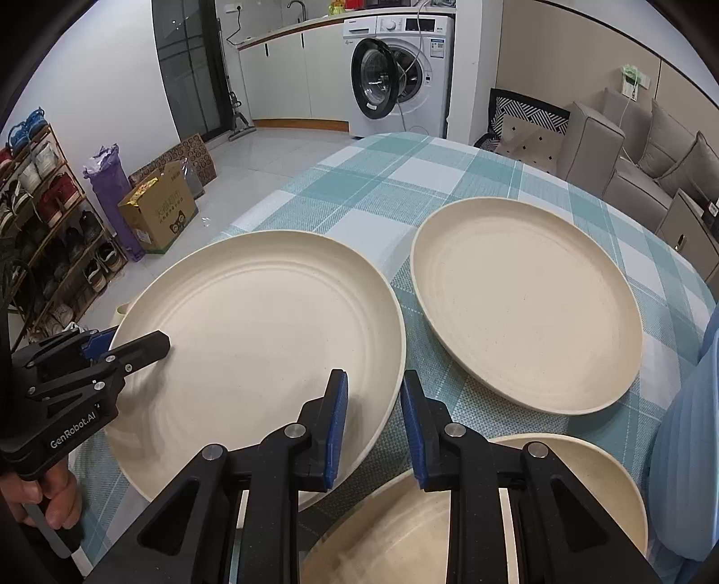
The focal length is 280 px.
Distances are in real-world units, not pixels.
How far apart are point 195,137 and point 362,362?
173.0 cm

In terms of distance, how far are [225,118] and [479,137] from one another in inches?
80.67

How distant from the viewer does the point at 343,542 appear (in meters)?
0.087

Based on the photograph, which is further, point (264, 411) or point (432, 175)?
point (432, 175)

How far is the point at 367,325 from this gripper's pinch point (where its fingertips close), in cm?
4.3

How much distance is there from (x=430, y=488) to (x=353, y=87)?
171.1 centimetres

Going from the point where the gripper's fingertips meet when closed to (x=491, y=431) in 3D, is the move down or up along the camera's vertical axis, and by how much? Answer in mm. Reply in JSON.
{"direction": "down", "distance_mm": 29}

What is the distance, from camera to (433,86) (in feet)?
3.333

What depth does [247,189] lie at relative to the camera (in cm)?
120.9

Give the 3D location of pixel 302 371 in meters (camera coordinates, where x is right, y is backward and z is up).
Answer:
(-0.040, -0.153, -0.035)

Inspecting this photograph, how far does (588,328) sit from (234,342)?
0.256 m

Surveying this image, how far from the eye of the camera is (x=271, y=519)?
1.74 inches

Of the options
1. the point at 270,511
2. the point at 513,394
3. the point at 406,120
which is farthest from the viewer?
the point at 406,120

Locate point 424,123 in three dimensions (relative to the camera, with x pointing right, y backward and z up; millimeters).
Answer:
(280, -1205, 1006)

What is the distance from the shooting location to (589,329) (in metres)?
0.161

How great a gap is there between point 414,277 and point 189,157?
1.654 meters

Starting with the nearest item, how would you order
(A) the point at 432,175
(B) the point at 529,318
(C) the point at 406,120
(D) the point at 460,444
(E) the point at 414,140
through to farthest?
(D) the point at 460,444, (B) the point at 529,318, (A) the point at 432,175, (E) the point at 414,140, (C) the point at 406,120

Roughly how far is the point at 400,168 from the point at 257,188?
3.874 feet

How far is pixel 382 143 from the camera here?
1.173 ft

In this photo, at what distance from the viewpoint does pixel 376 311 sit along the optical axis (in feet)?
0.523

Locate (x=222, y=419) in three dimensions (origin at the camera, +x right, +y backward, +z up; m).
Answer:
(-0.087, -0.133, -0.063)

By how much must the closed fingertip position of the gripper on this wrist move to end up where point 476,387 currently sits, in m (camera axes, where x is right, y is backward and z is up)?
(0.059, -0.017, -0.007)

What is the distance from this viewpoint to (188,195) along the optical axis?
1015 millimetres

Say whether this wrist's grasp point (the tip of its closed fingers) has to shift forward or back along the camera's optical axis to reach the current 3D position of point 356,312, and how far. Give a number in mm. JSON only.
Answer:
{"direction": "forward", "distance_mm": 40}

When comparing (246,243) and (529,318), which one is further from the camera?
(246,243)

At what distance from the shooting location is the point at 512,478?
0.062 meters
